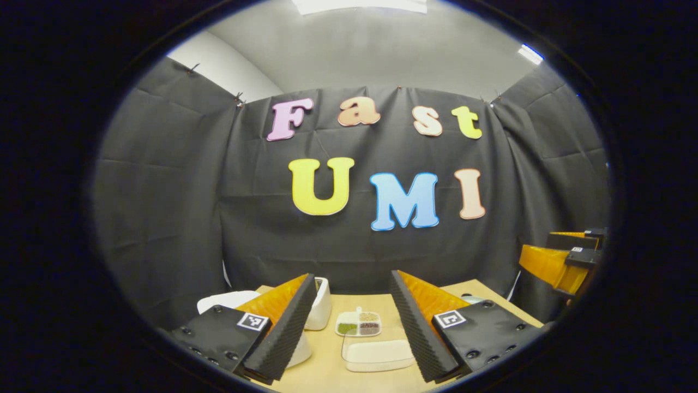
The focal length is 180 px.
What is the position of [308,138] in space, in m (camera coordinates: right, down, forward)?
(-0.237, -0.389, 0.911)

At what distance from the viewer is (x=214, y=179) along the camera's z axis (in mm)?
855

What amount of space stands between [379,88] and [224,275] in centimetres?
175.1

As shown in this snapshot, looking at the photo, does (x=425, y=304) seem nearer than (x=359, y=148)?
Yes

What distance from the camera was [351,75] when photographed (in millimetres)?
1691

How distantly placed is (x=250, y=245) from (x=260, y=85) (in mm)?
2044

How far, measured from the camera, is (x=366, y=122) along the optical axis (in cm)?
90.1

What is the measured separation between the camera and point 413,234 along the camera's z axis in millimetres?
830

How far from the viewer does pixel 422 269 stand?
797 millimetres

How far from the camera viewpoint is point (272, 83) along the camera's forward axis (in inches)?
67.31

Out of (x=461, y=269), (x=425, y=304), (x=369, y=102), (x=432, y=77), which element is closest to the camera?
(x=425, y=304)

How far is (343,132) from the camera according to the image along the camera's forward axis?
35.18 inches

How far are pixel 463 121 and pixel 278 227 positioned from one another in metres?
1.291

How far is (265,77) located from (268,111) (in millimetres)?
1376

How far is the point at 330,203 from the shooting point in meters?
0.885

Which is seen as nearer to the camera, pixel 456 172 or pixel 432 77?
pixel 456 172

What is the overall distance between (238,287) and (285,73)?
266.8 cm

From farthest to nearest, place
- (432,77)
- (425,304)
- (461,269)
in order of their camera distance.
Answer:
(432,77)
(461,269)
(425,304)

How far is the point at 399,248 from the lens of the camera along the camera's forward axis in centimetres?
83.9

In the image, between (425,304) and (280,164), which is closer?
(425,304)

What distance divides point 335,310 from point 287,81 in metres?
2.788

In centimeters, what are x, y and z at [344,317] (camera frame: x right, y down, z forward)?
(-2.5, 57.1, 58.0)

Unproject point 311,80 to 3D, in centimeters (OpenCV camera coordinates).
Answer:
(-52.8, -181.9, 178.5)
